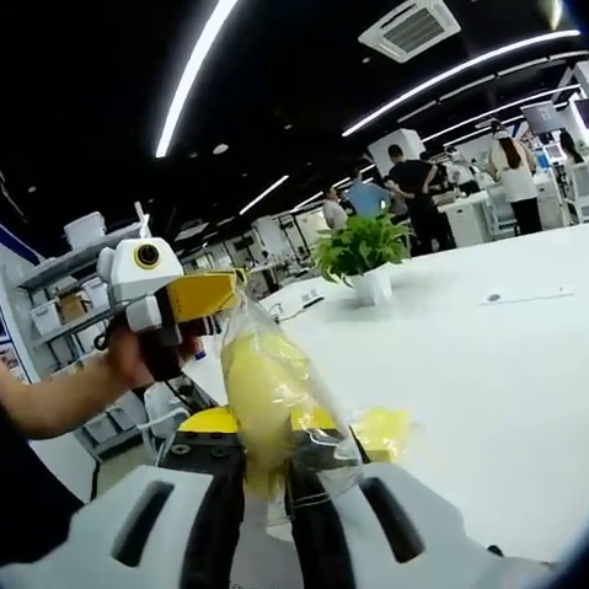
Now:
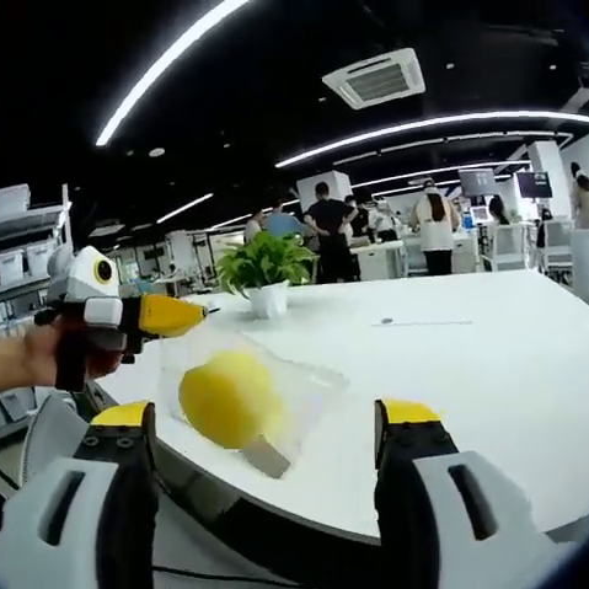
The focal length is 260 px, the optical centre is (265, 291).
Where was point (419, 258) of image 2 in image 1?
[507, 209]
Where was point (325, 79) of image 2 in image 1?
[361, 39]
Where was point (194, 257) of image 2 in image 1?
[285, 240]
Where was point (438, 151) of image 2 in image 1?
[492, 89]
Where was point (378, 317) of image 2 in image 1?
[484, 294]
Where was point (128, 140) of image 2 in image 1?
[188, 144]
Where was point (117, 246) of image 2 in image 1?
[205, 244]
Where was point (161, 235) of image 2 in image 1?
[247, 224]
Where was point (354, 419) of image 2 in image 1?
[469, 424]
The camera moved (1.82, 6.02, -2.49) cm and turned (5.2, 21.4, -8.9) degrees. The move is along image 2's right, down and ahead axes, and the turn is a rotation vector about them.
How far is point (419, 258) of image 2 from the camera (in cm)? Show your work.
Same point in image 1: (507, 209)
Lens distortion: too large to triangulate
Estimated depth: about 274.1 cm
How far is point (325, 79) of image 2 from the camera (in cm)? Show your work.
Same point in image 1: (361, 39)
Lens distortion: too large to triangulate
Estimated depth: about 167.9 cm
